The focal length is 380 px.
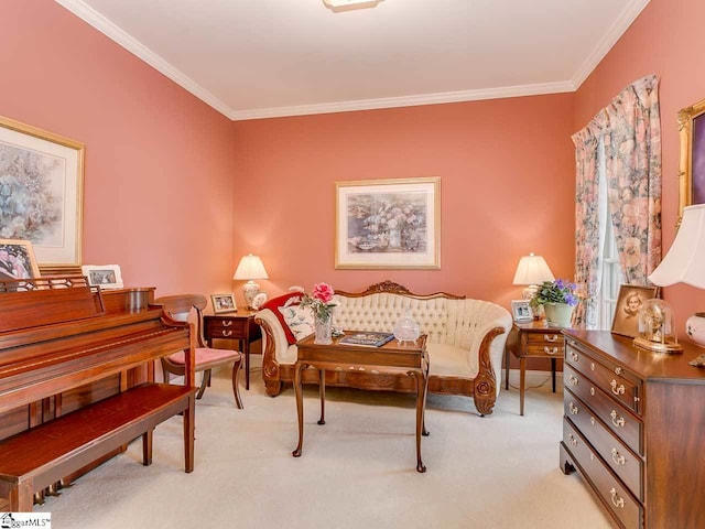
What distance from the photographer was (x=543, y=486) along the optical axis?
223 centimetres

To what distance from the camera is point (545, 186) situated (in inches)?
162

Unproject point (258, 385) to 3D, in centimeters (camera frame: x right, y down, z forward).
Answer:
(-100, 128, 406)

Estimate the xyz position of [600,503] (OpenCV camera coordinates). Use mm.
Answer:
(1273, 1222, 1953)

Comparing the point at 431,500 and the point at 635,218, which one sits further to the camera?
the point at 635,218

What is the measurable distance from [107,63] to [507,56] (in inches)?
136

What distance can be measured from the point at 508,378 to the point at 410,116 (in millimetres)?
3093

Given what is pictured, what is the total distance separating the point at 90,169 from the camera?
2.98 metres

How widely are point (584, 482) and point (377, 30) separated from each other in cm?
347

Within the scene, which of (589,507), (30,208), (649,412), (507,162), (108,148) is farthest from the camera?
(507,162)

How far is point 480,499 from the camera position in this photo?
83.0 inches

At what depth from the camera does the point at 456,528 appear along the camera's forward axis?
1.88m

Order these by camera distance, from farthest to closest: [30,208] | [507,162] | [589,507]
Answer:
[507,162] > [30,208] > [589,507]

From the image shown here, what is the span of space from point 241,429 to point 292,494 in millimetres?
974

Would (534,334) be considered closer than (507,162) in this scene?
Yes

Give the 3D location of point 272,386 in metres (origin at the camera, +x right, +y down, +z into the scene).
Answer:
(-0.77, 1.18, 3.69)

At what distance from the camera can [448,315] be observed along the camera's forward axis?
13.4 ft

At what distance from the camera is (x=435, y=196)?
4348 mm

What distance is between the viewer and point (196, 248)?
4.20 m

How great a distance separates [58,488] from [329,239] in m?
3.25

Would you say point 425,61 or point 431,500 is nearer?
point 431,500

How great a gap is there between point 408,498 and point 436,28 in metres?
3.37

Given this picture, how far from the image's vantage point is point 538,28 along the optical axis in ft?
10.1
